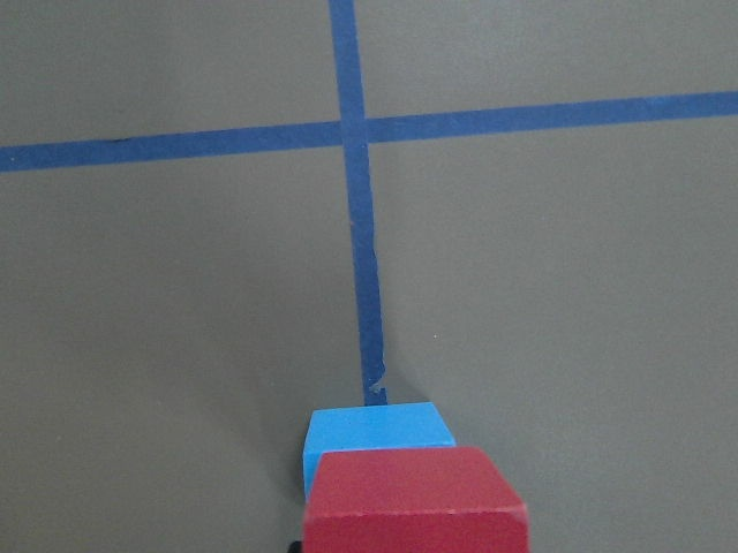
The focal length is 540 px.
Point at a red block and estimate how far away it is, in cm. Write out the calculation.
Position in the image: (431, 500)
Edge pixels: (309, 500), (521, 500)
Apparent span = 521 - 309 = 212 px
True span: about 5.1 cm
Distance from the camera = focal length * true span / apparent span = 540 * 5.1 / 212 = 13.0 cm
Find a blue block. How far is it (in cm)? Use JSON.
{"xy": [413, 426], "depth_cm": 18.9}
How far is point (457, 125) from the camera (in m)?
0.22
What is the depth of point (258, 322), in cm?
21.9
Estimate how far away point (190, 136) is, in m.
0.21
